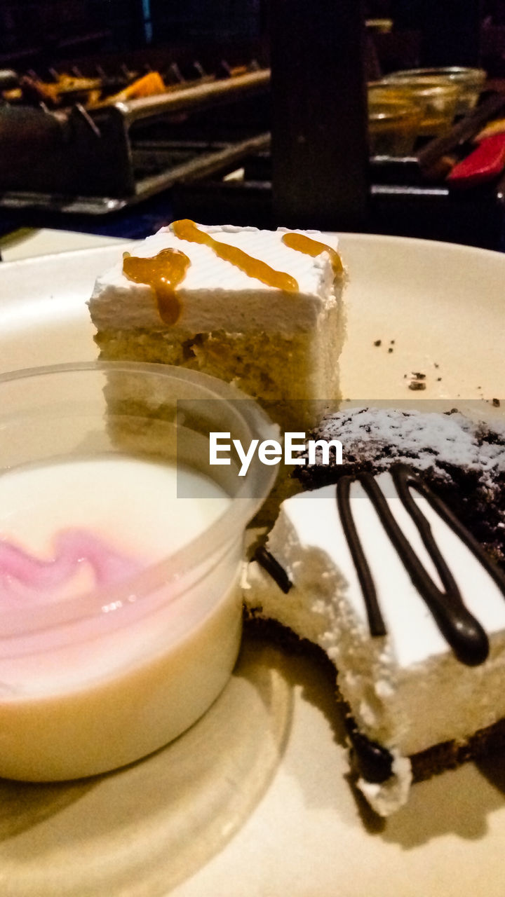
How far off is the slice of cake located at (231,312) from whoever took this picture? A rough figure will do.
218 millimeters, roughly.
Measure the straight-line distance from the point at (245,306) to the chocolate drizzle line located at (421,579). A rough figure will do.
Around 69 millimeters.
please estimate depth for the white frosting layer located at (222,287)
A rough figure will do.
It's roughly 214 millimeters from the lens.
